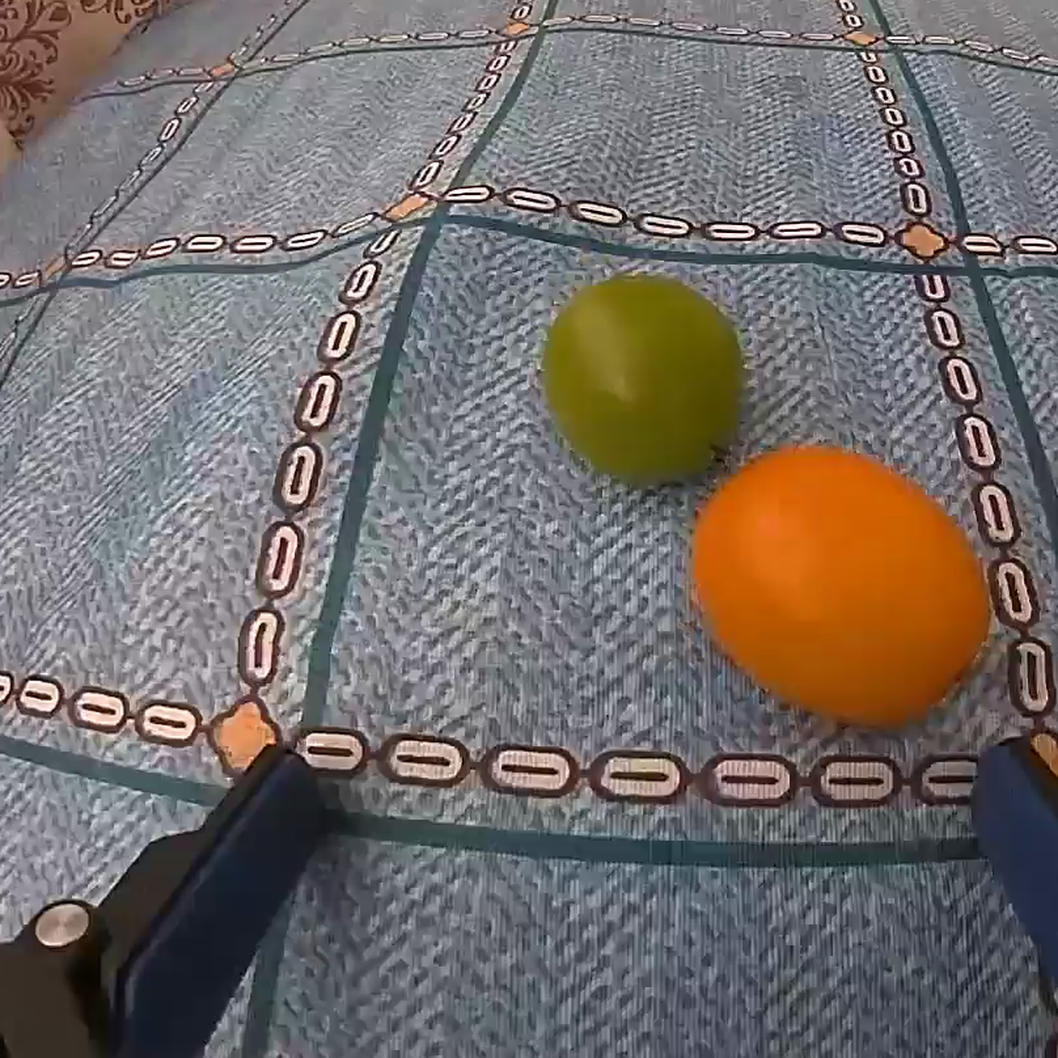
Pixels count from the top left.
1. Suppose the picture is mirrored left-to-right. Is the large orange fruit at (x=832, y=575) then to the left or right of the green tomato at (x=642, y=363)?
Left.
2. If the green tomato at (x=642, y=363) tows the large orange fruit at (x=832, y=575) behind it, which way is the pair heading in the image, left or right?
Left.
